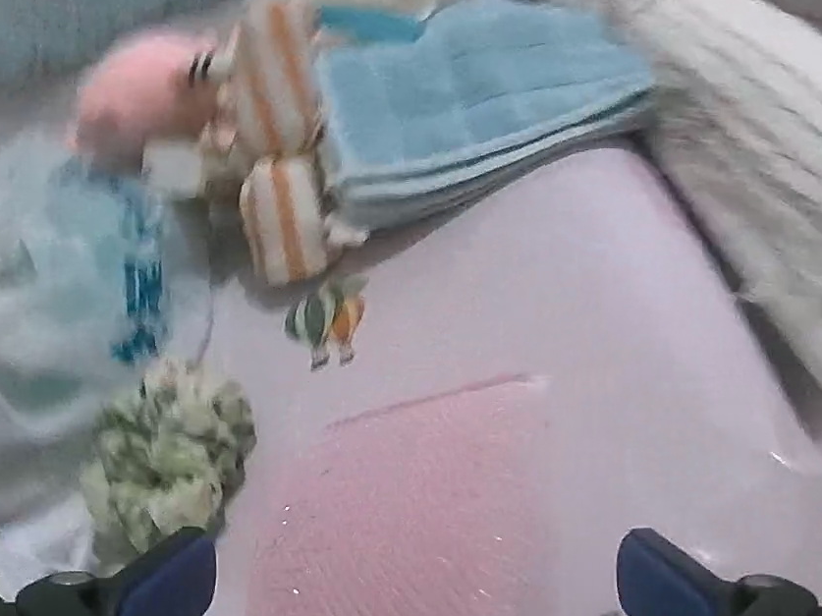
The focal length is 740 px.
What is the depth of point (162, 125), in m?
0.366
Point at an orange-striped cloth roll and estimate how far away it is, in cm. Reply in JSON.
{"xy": [281, 196], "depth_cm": 31.9}
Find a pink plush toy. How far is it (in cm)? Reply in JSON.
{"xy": [144, 93], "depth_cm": 35.8}
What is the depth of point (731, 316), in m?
0.224
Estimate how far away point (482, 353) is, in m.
0.263
